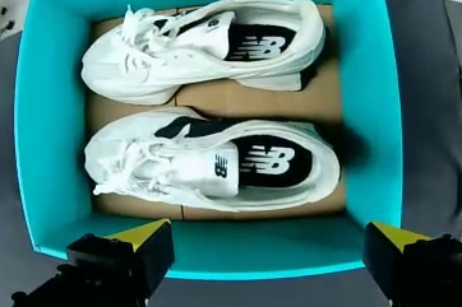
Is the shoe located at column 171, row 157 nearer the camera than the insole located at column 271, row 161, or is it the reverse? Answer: the shoe
